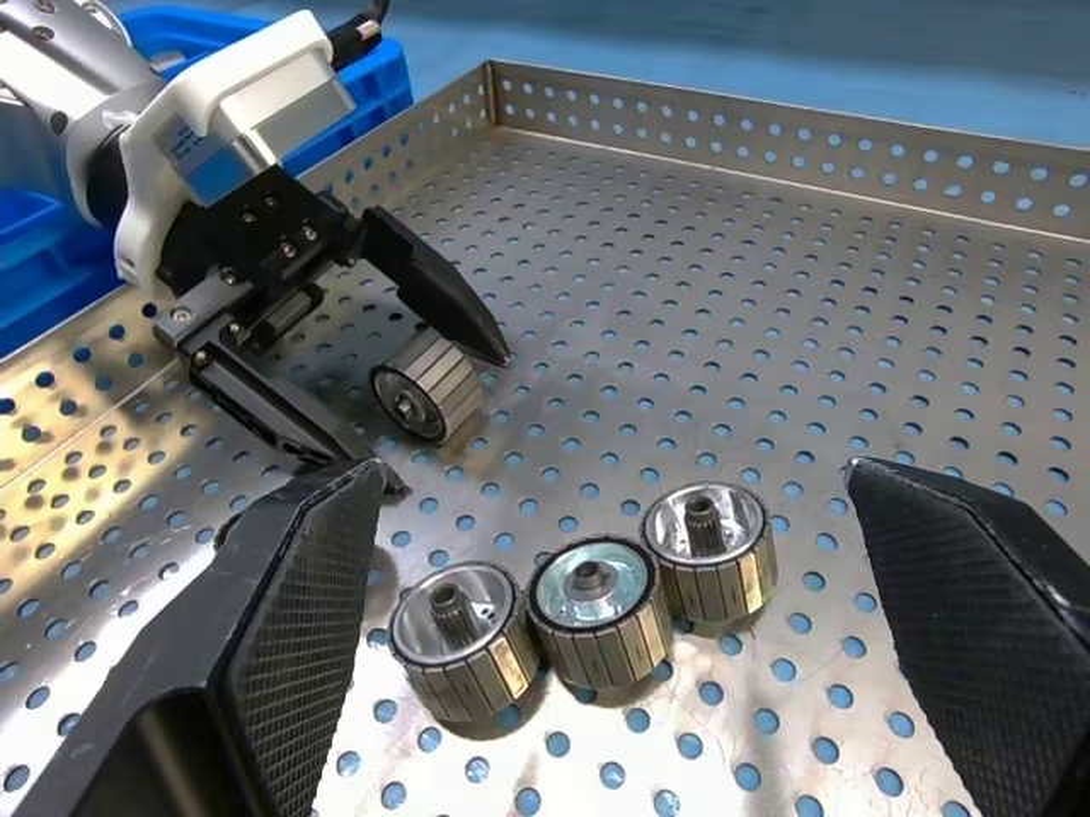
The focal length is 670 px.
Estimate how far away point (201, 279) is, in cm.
22.1
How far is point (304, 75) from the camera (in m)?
0.172
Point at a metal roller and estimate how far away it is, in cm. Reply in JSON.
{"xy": [600, 617], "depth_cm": 16.9}
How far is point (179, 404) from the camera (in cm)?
27.2
